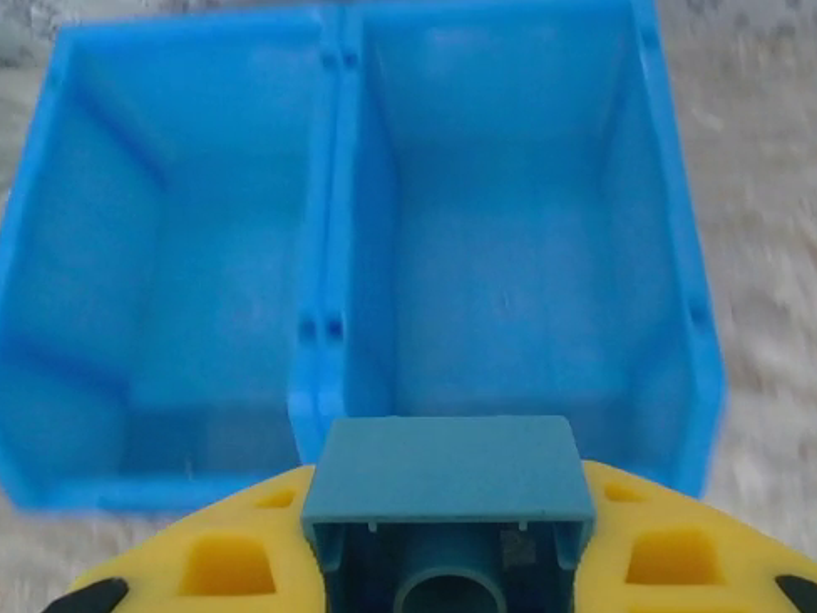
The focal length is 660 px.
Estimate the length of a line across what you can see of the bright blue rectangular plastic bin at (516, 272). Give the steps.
Real size ≈ 15.1 cm
Opposite edges: (331, 220), (697, 239)
Apparent size = √((697 − 331)² + (239 − 220)²) = 366 px
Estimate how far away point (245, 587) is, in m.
0.07
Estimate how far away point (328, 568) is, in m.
0.07
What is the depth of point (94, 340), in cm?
34.2
